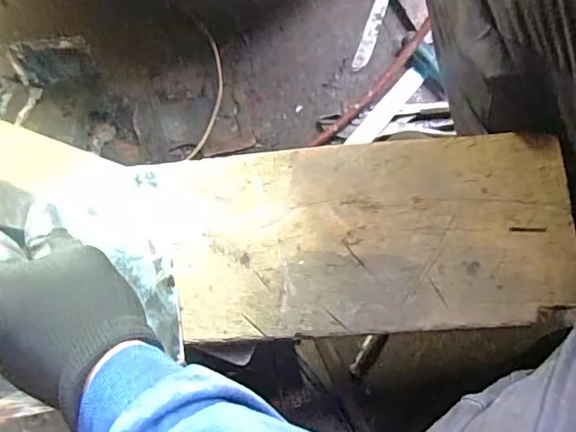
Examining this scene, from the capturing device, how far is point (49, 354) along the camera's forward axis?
0.272m

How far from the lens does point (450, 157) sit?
436mm

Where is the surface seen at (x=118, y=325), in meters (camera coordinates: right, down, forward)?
(-0.093, 0.061, 0.285)

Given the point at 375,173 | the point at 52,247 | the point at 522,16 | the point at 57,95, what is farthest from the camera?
the point at 57,95

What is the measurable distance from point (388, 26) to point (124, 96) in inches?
15.94

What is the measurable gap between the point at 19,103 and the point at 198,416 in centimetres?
67.1

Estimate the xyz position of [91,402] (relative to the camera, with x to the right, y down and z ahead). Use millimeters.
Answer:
(-99, 94, 257)

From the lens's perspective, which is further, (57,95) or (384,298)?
(57,95)

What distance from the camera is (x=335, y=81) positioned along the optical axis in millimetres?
795

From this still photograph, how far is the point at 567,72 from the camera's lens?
40.0cm

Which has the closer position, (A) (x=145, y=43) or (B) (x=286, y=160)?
(B) (x=286, y=160)

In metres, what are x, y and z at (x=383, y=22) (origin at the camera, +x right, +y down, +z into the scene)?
(0.146, -0.291, 0.818)

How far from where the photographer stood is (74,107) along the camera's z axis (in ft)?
2.447

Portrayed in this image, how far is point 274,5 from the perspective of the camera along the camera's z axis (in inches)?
31.99

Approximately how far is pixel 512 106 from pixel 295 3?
464 mm

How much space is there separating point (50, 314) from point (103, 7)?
67.8cm

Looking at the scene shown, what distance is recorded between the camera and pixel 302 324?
396 millimetres

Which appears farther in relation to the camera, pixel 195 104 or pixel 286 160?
pixel 195 104

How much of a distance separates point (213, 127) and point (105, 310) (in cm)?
48.8

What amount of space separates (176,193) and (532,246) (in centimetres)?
29.0

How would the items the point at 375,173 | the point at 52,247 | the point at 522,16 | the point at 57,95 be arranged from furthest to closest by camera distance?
the point at 57,95 → the point at 375,173 → the point at 522,16 → the point at 52,247

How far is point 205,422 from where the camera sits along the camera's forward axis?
0.778 ft

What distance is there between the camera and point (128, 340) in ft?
0.912
